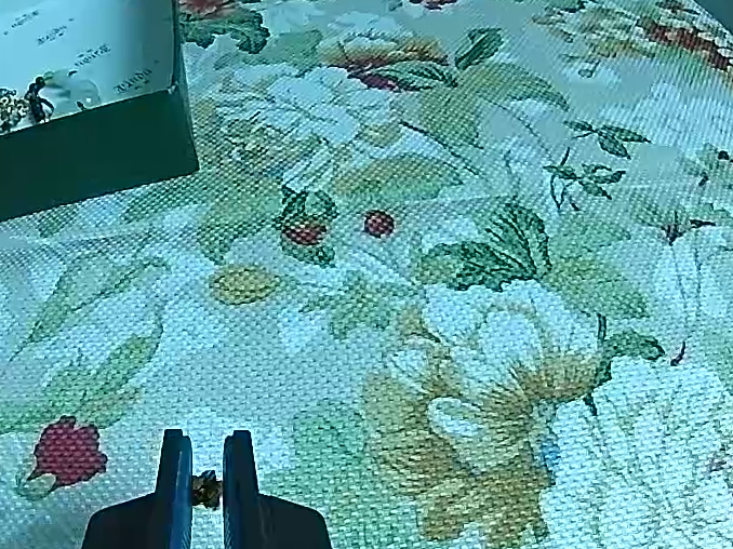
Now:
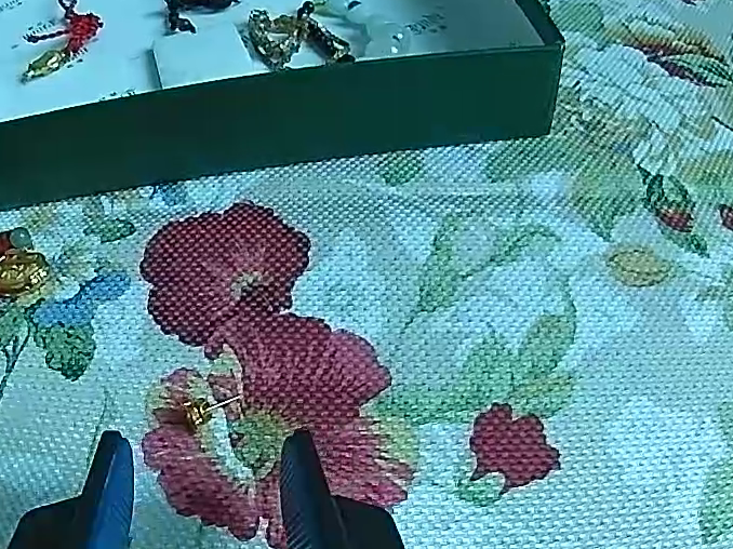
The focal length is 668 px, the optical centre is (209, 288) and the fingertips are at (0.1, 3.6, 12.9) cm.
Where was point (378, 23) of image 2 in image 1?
[81, 88]
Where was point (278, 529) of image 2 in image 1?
out of view
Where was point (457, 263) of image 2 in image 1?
[72, 298]
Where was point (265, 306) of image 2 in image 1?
out of view
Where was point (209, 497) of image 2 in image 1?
out of view
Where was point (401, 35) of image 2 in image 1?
[92, 96]
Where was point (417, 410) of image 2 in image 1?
[3, 422]
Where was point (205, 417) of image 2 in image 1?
out of view
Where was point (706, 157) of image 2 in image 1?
[373, 165]
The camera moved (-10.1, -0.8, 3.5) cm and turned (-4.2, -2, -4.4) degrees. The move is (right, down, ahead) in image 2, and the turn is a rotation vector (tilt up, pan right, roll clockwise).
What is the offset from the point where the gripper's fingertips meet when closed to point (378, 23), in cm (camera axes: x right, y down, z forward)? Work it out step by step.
In image 1: (81, 88)
Lens distortion: too large to triangulate
Depth by eye ≈ 23.1 cm
Right of the camera ≈ 6.4 cm
Down from the camera ≈ -10.0 cm
Offset = (right, down, depth) - fingertips = (6.4, -10.0, 23.1) - (0.1, 3.6, 12.9) = (6.3, -13.6, 10.2) cm
Would the fingertips close on that exact spot? no
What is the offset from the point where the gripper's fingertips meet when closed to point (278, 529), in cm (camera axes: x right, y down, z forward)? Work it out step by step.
In image 1: out of view, so can't triangulate
Depth by eye ≈ 13.6 cm
Right of the camera ≈ 1.5 cm
Down from the camera ≈ 5.2 cm
Offset = (right, down, depth) - fingertips = (1.5, 5.2, 13.6) - (0.1, 3.6, 12.9) = (1.4, 1.6, 0.7) cm
Would the fingertips close on that exact spot? maybe
